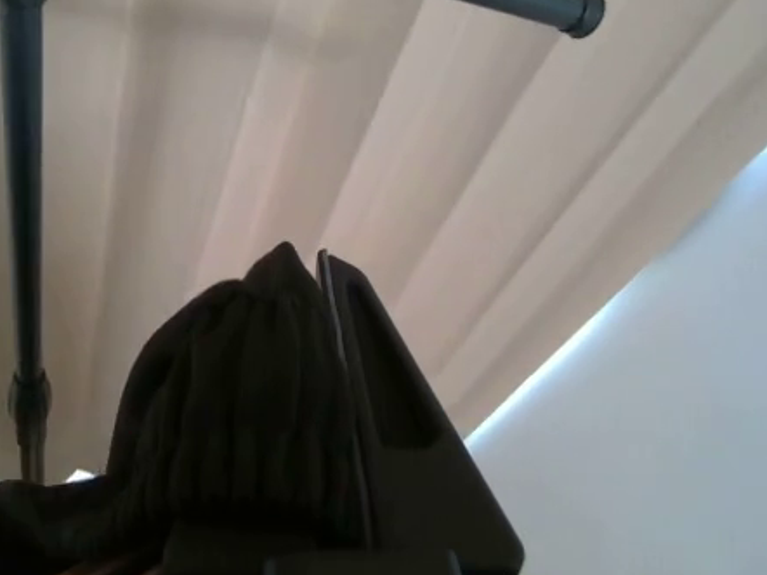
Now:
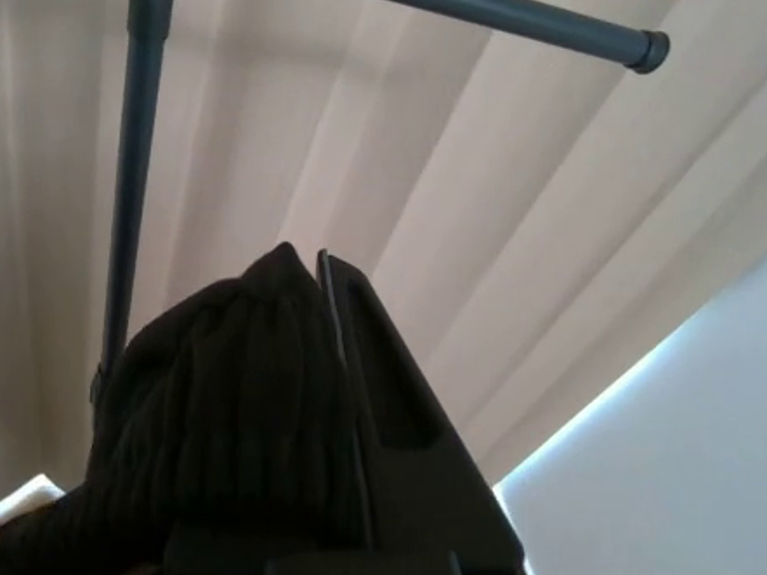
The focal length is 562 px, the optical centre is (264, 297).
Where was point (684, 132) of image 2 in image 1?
[620, 98]
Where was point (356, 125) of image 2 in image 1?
[289, 99]
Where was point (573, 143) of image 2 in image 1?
[512, 111]
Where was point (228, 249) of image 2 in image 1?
[160, 235]
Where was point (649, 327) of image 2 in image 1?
[591, 292]
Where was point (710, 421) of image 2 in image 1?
[649, 381]
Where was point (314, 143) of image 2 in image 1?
[246, 118]
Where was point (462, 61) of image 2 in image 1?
[396, 27]
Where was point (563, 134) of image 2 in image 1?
[501, 102]
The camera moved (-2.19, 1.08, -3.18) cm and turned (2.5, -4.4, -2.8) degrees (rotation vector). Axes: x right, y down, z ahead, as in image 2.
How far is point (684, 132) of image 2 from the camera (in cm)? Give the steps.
Same point in image 1: (620, 98)
Lens distortion: small
With the camera's turn undone = (620, 98) rotated by (-2.5, 4.4, 2.8) degrees = (687, 134)
Disparity in x = 687 - 684 = 3 px, too small to triangulate
Depth ≈ 70.2 cm
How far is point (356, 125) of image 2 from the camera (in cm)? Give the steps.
Same point in image 1: (289, 99)
Lens distortion: small
With the camera's turn undone = (289, 99) rotated by (-2.5, 4.4, 2.8) degrees = (341, 127)
Disparity in x = 341 - 356 = -15 px
Pixels from centre = 341 - 264 = 77 px
Depth = (focal length · move right - pixels from centre · move ahead) / disparity = (562 · (-2.19) - 77 · (-3.18)) / (-15) = (-1230.78 - (-244.86)) / (-15) = -985.92 / (-15) = 65.7 cm
